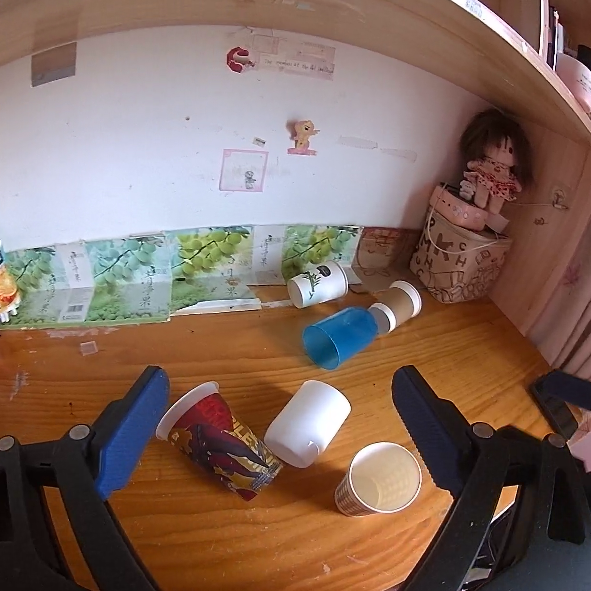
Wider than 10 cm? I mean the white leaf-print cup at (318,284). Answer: no
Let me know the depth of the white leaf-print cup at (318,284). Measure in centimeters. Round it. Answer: 48 cm
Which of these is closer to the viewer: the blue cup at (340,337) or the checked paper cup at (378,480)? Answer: the checked paper cup
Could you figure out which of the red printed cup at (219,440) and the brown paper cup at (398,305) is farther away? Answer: the brown paper cup
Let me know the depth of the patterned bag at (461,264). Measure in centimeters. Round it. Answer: 50 cm
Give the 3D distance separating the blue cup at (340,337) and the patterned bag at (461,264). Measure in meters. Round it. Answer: 0.32 m
